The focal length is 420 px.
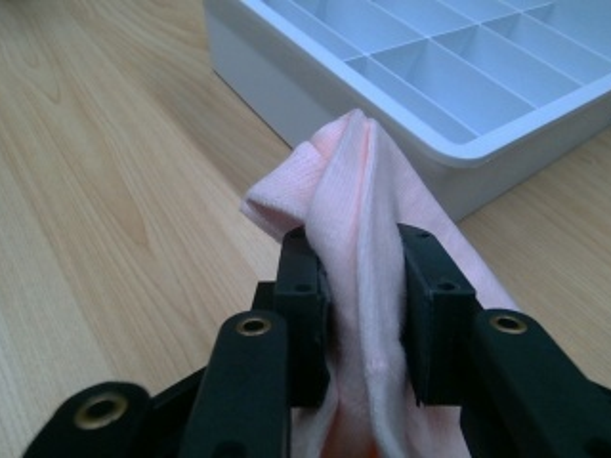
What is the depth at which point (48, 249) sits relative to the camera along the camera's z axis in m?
0.21

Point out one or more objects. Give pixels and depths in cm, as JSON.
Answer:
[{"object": "pink cloth", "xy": [367, 191], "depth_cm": 9.0}]

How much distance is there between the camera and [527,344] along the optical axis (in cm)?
6.1

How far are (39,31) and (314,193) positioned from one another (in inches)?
14.25

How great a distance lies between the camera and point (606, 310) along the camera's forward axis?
0.719 ft

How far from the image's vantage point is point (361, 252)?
8.2cm

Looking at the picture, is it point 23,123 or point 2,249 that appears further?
point 23,123

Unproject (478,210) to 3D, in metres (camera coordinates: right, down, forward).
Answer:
(0.109, -0.011, 0.258)

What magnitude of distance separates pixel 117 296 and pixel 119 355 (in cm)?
3.0

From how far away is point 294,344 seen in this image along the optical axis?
7.3 centimetres

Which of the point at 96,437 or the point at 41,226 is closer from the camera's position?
the point at 96,437

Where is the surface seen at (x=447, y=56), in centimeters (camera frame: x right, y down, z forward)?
(9.8, -12.0, 28.2)

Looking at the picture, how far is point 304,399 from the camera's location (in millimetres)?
75

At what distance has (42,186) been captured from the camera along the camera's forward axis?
0.777 ft

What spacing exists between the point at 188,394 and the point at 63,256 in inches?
6.92

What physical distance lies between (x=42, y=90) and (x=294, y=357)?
0.999 ft

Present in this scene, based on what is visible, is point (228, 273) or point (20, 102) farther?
point (20, 102)

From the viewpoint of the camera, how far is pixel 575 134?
274 millimetres
